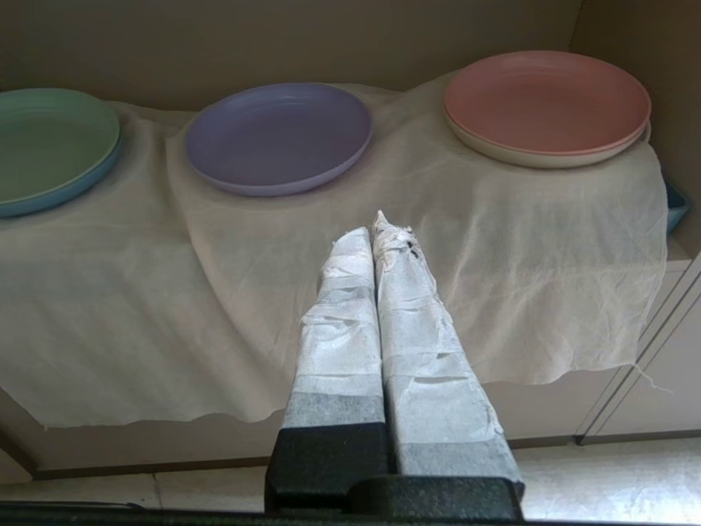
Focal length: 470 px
(1) closest to cam between the spot at (265, 109) and the spot at (350, 77)?
Solution: Going with the spot at (265, 109).
(2) How far is the spot at (443, 175) located from the spot at (350, 77)?
Solution: 284 millimeters or so.
(3) Can you measure the spot at (399, 397) to the spot at (77, 125)?
Solution: Around 578 millimeters.
(4) Estimate the camera's range to the spot at (161, 379).
Solution: About 514 millimeters.
(5) Depth order question: does the spot at (399, 397) come after the spot at (77, 125) going away from the camera? (yes/no)
Solution: No
(6) Give me the range from the camera to the spot at (591, 180).
Solution: It's 435 millimeters away.
(7) What is the Euclidean distance between the spot at (591, 180) and the spot at (265, 109)?
Solution: That's roughly 360 millimeters.
(8) Let me know whether the spot at (443, 175) is farther from the camera than 300 millimeters. (yes/no)
Solution: Yes
